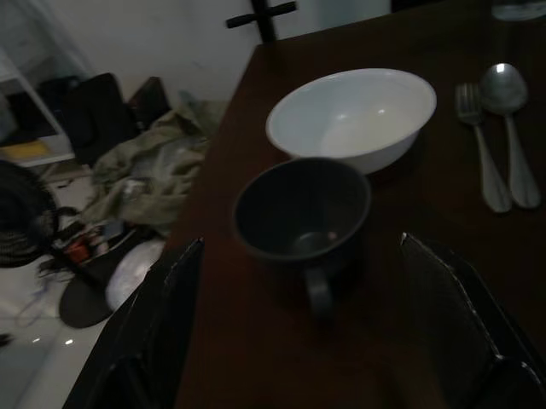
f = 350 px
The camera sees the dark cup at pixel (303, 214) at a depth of 0.297 meters.
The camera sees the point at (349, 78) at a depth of 0.392 meters.
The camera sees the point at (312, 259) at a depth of 0.226 meters.
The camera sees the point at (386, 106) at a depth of 0.377 meters.
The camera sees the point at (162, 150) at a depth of 1.133 meters.
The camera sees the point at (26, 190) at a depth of 0.935 meters.
